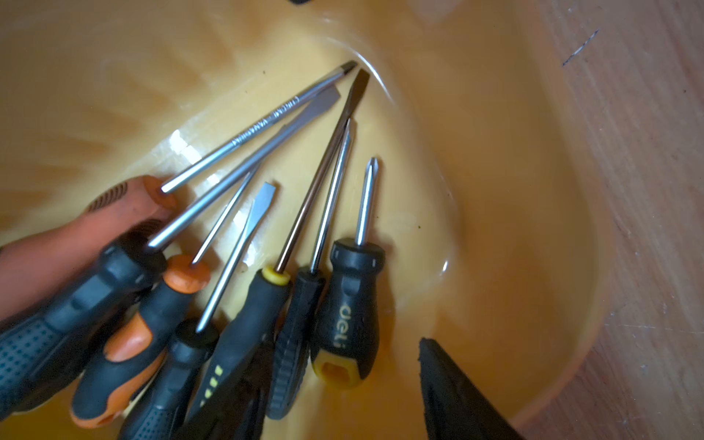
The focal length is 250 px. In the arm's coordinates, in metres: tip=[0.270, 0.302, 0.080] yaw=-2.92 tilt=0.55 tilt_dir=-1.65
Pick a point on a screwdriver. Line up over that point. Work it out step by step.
Screwdriver: at (345, 327)
Going straight down, the gripper lands at: (334, 321)
Offset right in the image: about 0.005 m
Offset up in the image: about -0.003 m
Image right, in the arm's axes = (cos(yaw), sin(yaw)) = (cos(-2.92), sin(-2.92)) = (-0.976, -0.220)
Image up, in the arm's axes = (-sin(yaw), cos(yaw)) = (0.220, -0.976)
Move = offset right * image right + offset up * image up = 0.005 * (-0.976, -0.220) + (-0.003) * (0.220, -0.976) = (-0.006, 0.002) m
New position = tip + move = (0.270, 0.302) + (-0.006, 0.002) = (0.264, 0.304) m
Distance to move = sqrt((-0.006)^2 + 0.002^2) = 0.006 m
Lined up before the move (within 0.02 m)? 0.006 < 0.02, so yes
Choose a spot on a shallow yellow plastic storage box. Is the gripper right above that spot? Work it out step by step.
Shallow yellow plastic storage box: at (133, 83)
Going straight down, the gripper lands at: (334, 321)
Offset right in the image: about -0.097 m
Offset up in the image: about 0.108 m
Image right, in the arm's axes = (cos(yaw), sin(yaw)) = (cos(-2.92), sin(-2.92)) = (-0.976, -0.220)
Image up, in the arm's axes = (-sin(yaw), cos(yaw)) = (0.220, -0.976)
Move = offset right * image right + offset up * image up = -0.097 * (-0.976, -0.220) + 0.108 * (0.220, -0.976) = (0.118, -0.084) m
New position = tip + move = (0.270, 0.302) + (0.118, -0.084) = (0.388, 0.218) m
Distance to move = sqrt(0.118^2 + (-0.084)^2) = 0.145 m
Lined up (within 0.02 m)? 0.145 >= 0.02, so no
